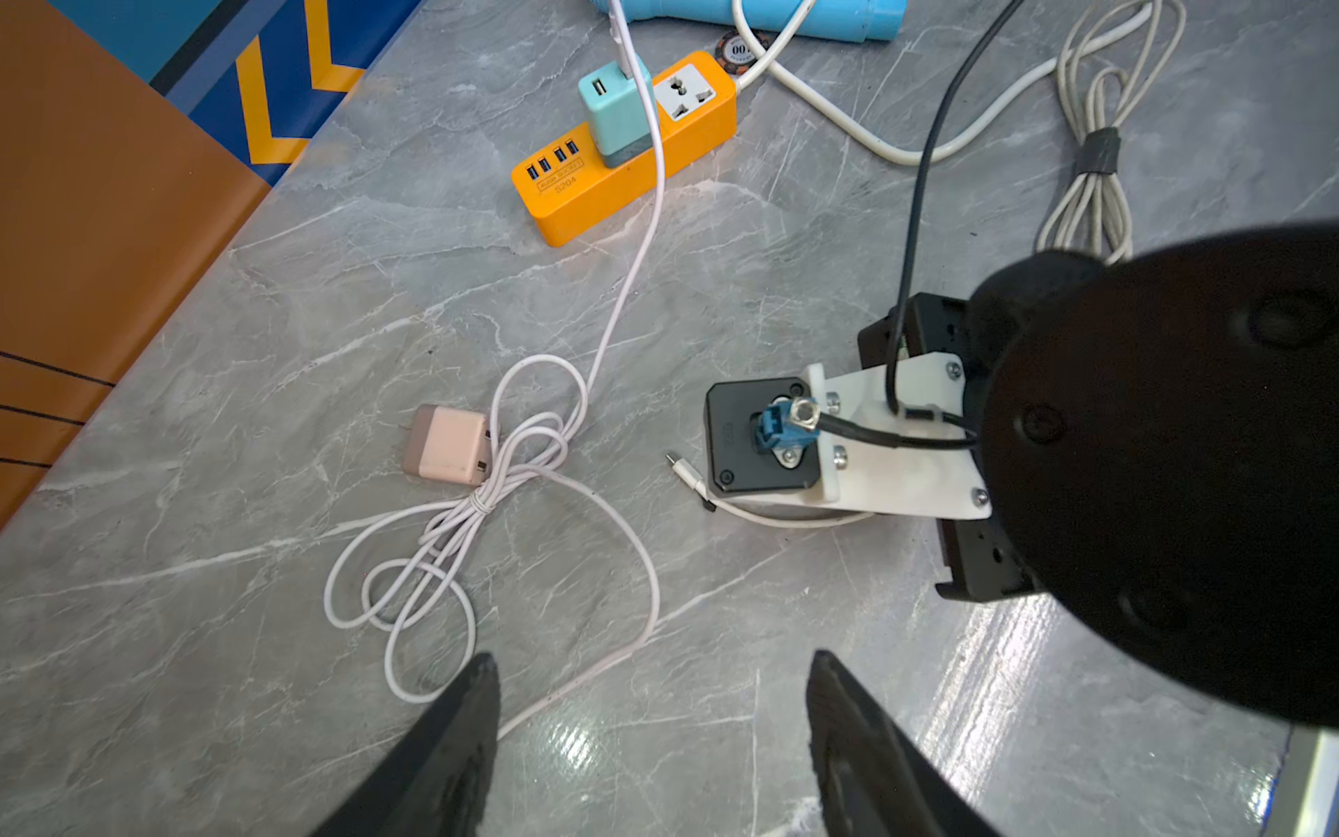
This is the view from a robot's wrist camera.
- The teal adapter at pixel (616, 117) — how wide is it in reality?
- 0.033 m
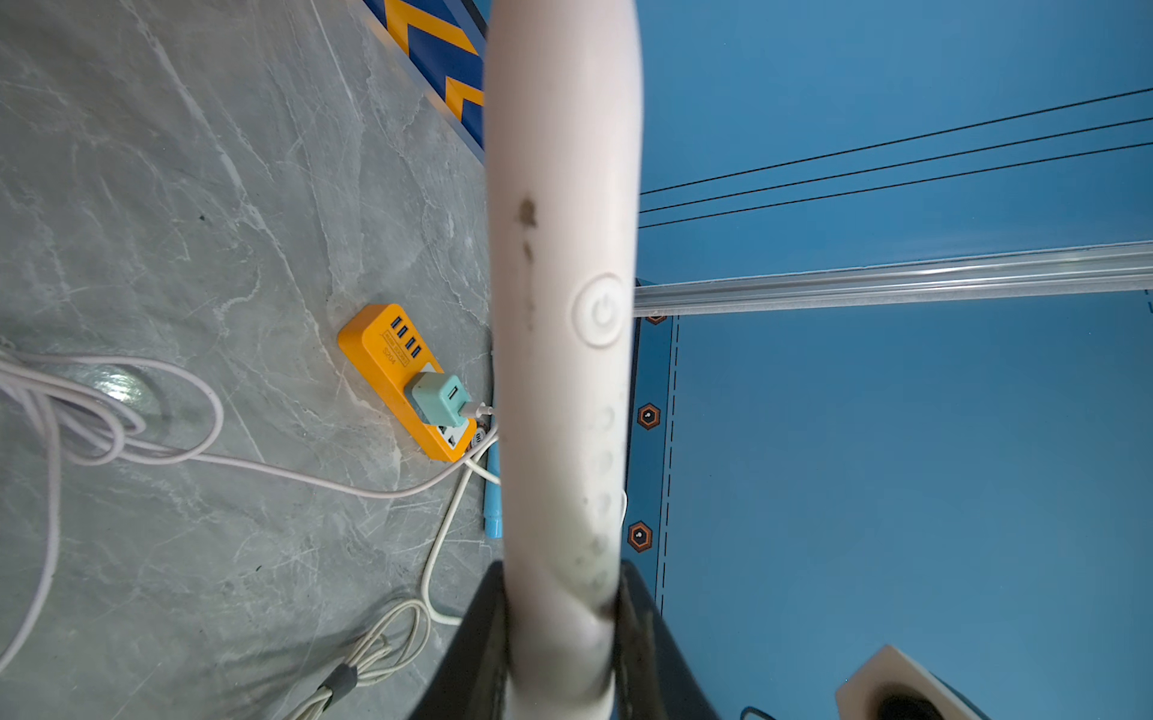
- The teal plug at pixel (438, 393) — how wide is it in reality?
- 0.047 m
